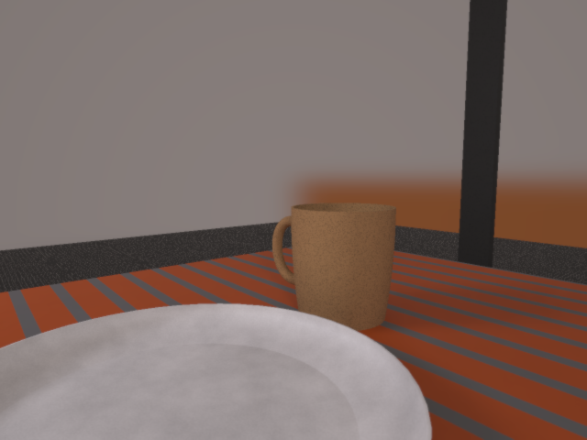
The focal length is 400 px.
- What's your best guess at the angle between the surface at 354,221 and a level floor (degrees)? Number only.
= 90
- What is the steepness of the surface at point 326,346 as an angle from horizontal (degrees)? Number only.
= 28
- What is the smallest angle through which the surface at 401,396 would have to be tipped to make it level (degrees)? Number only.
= 41
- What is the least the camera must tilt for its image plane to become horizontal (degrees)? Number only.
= 83
